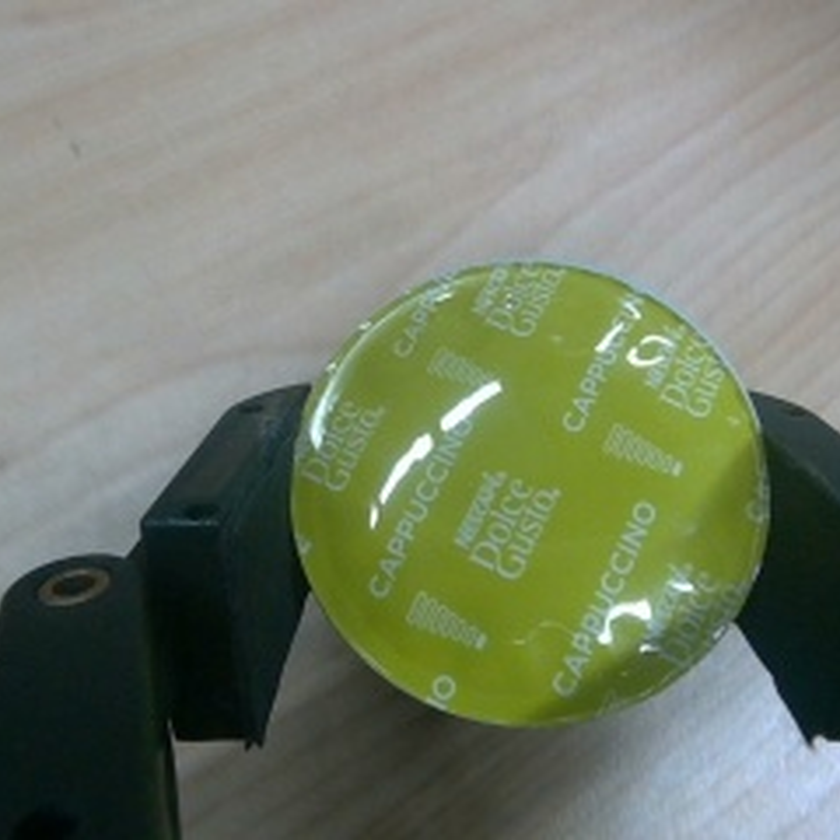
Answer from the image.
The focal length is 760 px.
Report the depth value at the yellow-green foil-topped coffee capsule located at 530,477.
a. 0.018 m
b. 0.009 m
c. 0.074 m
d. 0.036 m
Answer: c.
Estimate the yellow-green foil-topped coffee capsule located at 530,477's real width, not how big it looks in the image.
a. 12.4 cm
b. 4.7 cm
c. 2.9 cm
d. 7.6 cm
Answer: b.
